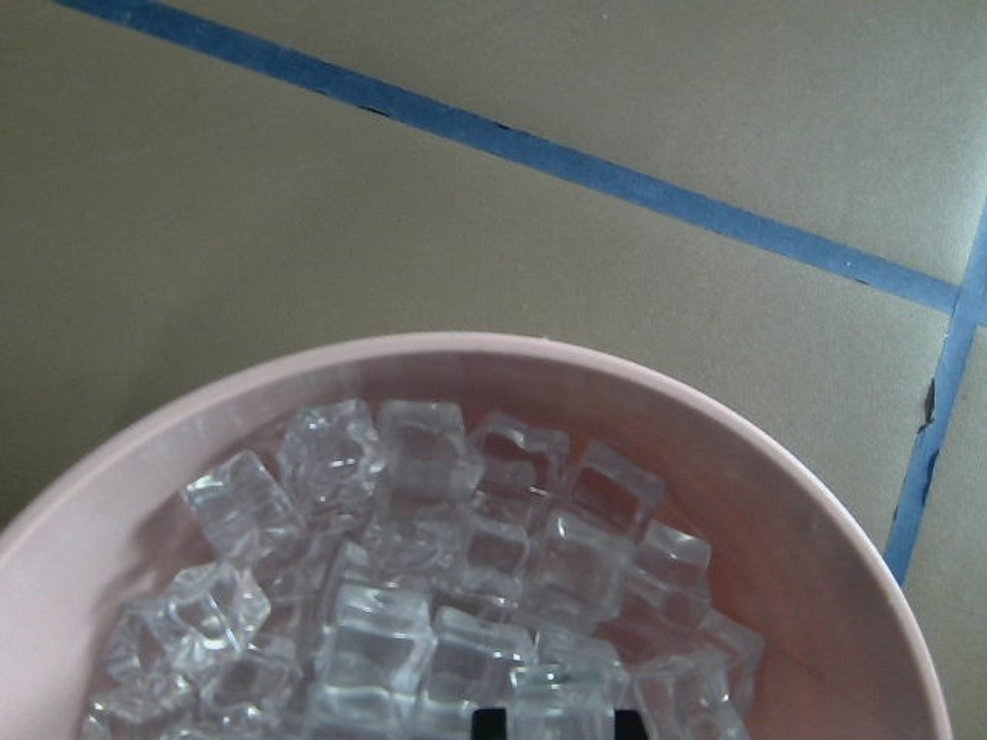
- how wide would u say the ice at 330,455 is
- 2.4 cm.
